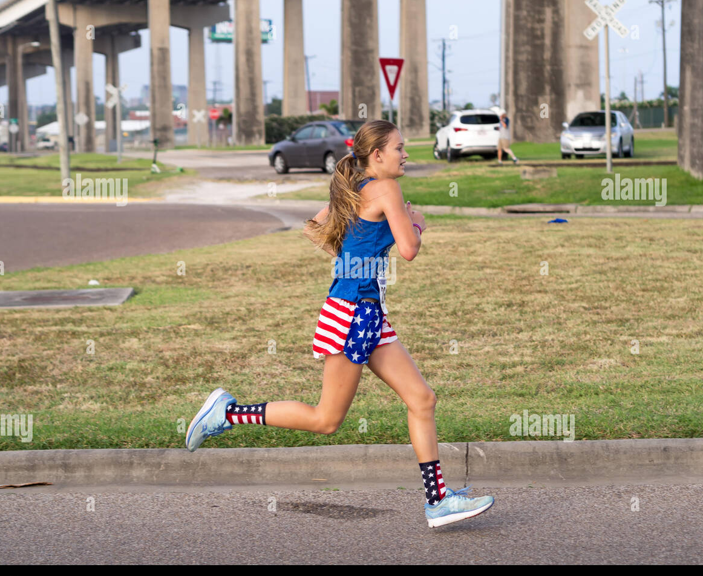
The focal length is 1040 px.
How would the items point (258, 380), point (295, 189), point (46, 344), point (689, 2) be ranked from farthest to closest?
1. point (295, 189)
2. point (689, 2)
3. point (46, 344)
4. point (258, 380)

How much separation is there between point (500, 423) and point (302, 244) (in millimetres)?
10549

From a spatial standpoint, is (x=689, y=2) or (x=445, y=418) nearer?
(x=445, y=418)

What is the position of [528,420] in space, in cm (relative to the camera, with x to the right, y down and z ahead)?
(110, 82, 639)

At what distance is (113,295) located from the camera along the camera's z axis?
39.6 ft

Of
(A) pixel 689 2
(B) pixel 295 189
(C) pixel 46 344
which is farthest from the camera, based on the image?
(B) pixel 295 189

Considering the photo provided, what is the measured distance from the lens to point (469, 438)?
20.0 ft

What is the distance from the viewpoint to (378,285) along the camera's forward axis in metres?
4.77

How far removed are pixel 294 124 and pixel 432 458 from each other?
66.6 meters

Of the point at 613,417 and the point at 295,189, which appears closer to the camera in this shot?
the point at 613,417

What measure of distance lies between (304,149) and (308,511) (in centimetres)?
2954

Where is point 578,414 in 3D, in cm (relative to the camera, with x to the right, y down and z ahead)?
(144, 80, 655)

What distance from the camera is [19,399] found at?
7432 mm

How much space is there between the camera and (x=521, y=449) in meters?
5.84

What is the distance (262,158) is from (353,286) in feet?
140

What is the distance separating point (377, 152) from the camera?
4.78m

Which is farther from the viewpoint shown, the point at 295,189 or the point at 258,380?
the point at 295,189

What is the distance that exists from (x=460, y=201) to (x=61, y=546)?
747 inches

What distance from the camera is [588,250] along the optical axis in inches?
557

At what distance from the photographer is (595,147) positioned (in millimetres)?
33546

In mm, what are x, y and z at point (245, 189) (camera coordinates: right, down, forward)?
(-3151, -2917, 30817)

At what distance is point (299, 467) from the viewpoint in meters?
5.86
